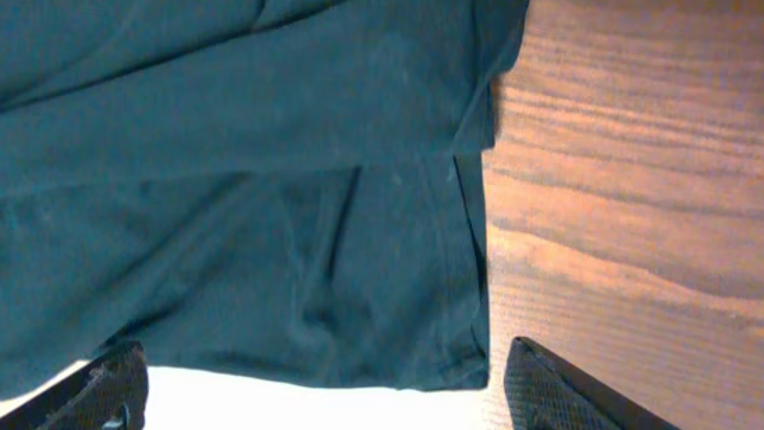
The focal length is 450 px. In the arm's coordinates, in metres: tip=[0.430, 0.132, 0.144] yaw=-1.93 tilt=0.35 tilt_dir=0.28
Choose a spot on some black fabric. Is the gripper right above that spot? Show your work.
Black fabric: at (185, 138)
Going straight down, the gripper lands at: (384, 234)
Gap right in the picture ≈ -0.113 m
Gap up in the picture ≈ 0.051 m
Picture right, in the arm's axes = (cos(yaw), sin(yaw)) = (cos(-1.93), sin(-1.93)) = (-0.352, -0.936)
Picture up, in the arm's axes = (-sin(yaw), cos(yaw)) = (0.936, -0.352)
Move = gap right × picture right + gap up × picture up = -0.113 × (-0.352, -0.936) + 0.051 × (0.936, -0.352) = (0.088, 0.088) m
New position = tip + move = (0.430, 0.132) + (0.088, 0.088) = (0.518, 0.220) m
Length of the move = √(0.088² + 0.088²) = 0.124 m
Lined up (within 0.02 m)? 0.124 ≥ 0.02, so no
